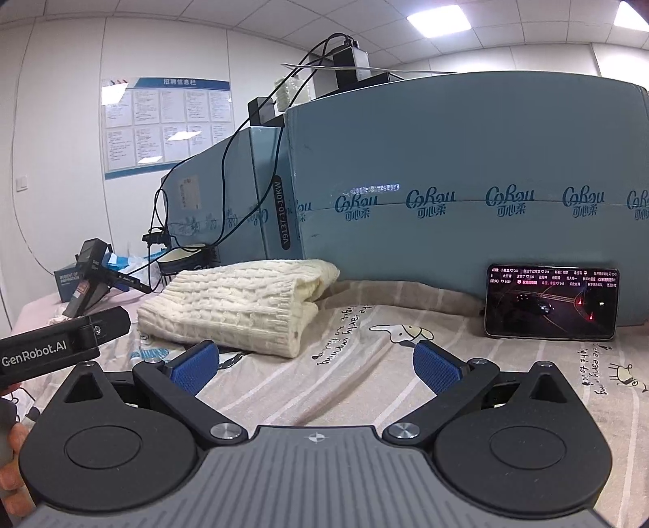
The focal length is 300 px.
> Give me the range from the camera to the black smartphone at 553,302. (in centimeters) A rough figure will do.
24cm
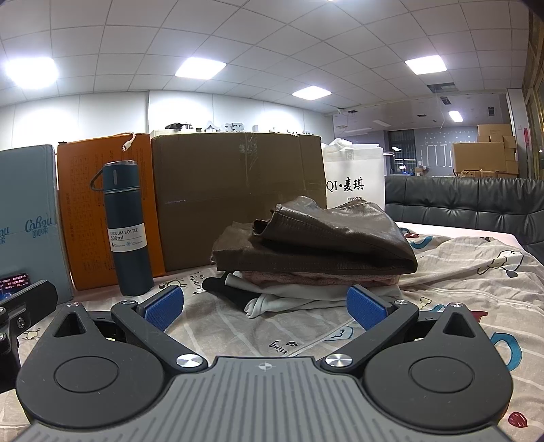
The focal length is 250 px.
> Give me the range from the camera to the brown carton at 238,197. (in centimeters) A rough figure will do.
54cm
